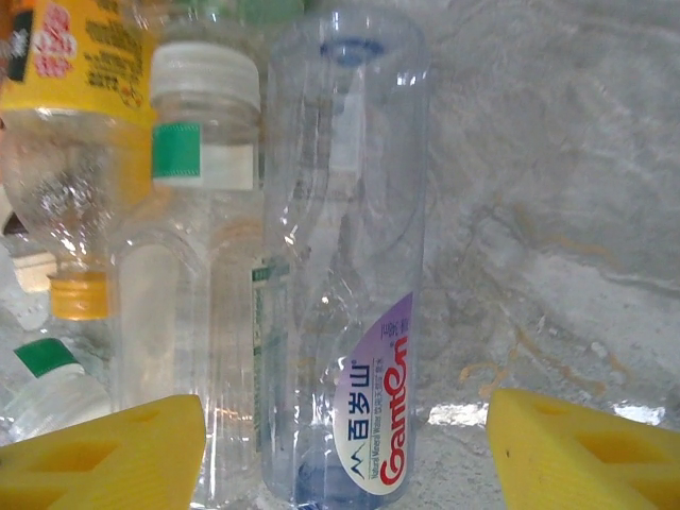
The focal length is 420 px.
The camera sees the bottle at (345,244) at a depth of 5 inches.
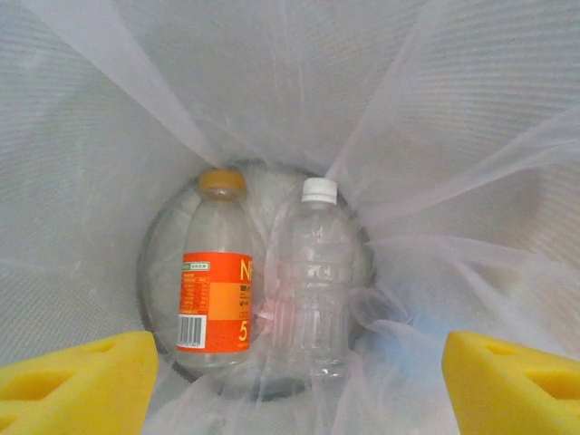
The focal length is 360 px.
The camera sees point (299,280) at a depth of 13 inches.
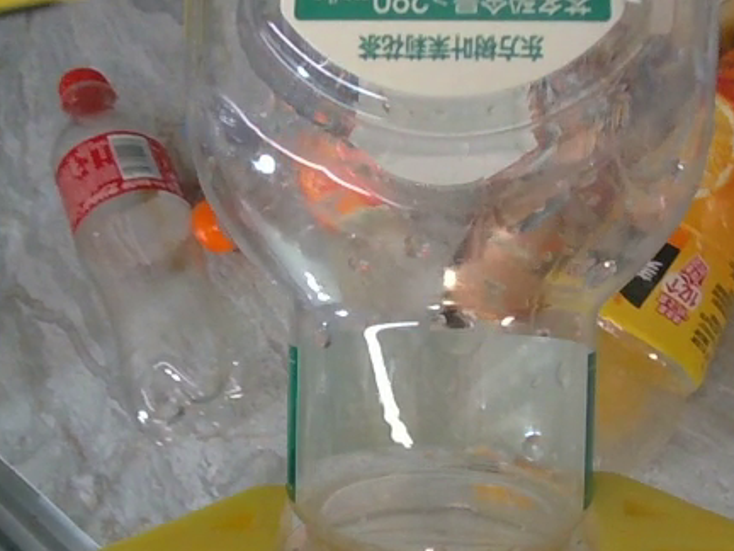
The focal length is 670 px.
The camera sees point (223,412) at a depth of 14 inches.
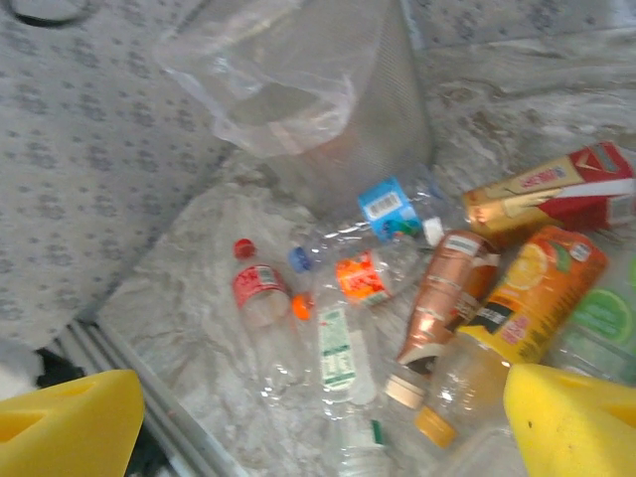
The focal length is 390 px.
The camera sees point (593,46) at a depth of 20 inches.
